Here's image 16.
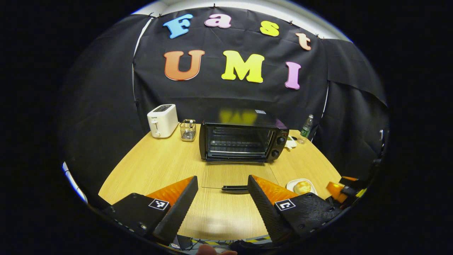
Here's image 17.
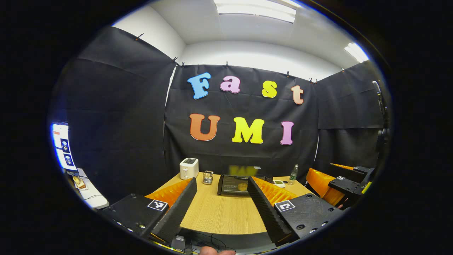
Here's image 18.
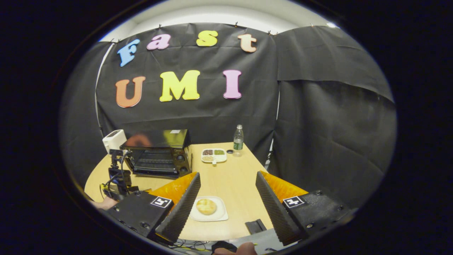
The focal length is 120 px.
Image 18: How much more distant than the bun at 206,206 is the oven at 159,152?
Roughly 298 millimetres.
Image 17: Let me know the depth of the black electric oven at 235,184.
Roughly 584 millimetres.
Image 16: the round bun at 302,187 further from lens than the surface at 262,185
Yep.
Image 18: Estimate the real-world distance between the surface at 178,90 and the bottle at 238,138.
Roughly 685 millimetres.
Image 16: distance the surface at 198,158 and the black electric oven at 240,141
Roughly 191 millimetres.
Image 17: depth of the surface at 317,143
Roughly 964 millimetres.
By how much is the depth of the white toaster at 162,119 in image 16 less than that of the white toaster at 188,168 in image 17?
235 millimetres.
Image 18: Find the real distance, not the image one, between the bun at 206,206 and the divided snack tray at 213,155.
Roughly 385 millimetres.
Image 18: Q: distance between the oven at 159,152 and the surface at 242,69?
Roughly 1025 millimetres.
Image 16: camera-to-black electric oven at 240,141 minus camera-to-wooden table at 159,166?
Roughly 114 millimetres.
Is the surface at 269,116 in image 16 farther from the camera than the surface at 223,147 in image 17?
Nope.
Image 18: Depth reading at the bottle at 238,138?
Roughly 659 millimetres.
